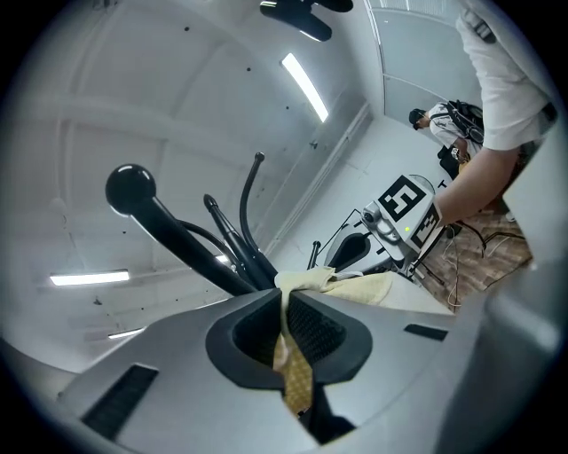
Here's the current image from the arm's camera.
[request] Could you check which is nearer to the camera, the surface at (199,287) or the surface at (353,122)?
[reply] the surface at (353,122)
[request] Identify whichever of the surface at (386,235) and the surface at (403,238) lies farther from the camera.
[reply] the surface at (386,235)
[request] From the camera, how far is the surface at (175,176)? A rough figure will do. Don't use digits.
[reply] one hundred seventy-seven centimetres
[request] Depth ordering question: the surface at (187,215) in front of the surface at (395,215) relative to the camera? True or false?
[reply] false
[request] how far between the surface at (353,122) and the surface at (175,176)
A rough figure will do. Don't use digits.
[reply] three hundred fifty-four centimetres
